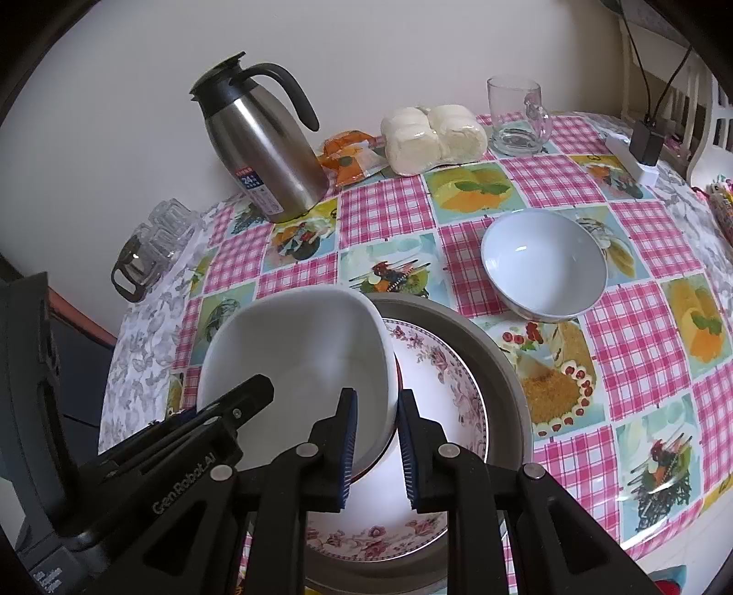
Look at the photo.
Distance, the surface at (182,435) to the surface at (351,114)? Answer in a sentence. The actual distance between the surface at (182,435) and the surface at (351,114) is close to 57.5 cm.
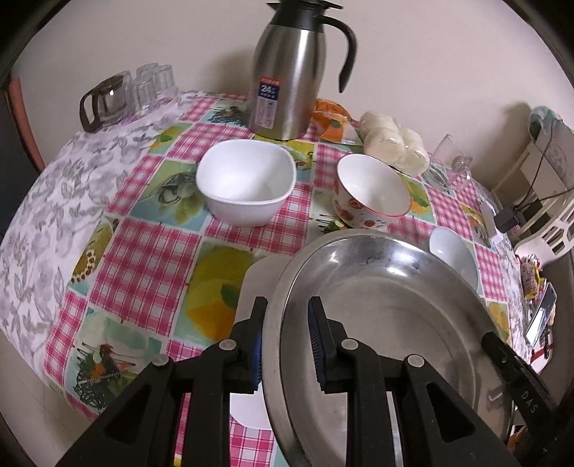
Distance, the surface at (202,334) to the surface at (137,197)? Answer in a sentence. The actual distance between the surface at (202,334) and the surface at (137,197) is close to 21.8 cm.
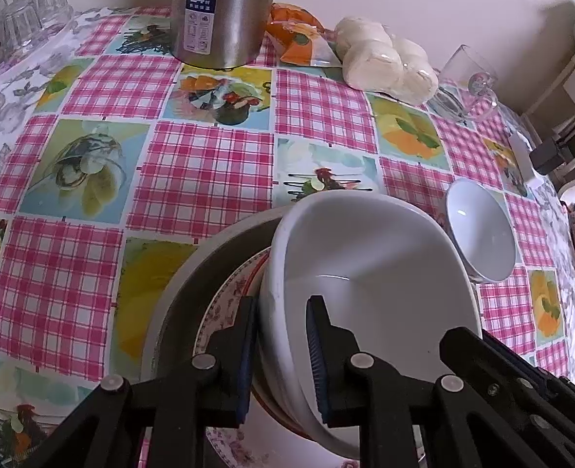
Distance, the surface at (299,298) to the surface at (135,206)? Answer in a sentence. The actual distance between the surface at (299,298) and the surface at (135,206) is close to 16.7 cm.
